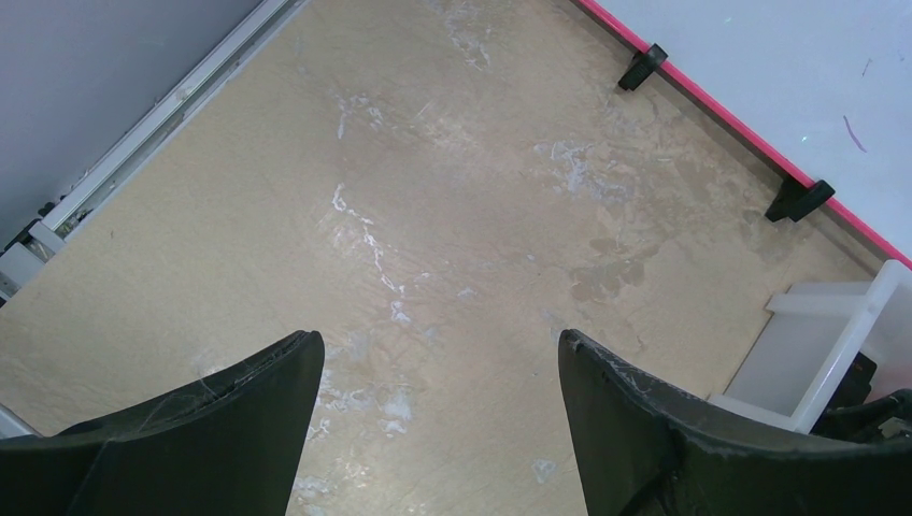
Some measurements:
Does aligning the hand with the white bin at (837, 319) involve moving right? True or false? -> True.
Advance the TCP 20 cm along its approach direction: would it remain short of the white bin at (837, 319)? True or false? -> False.
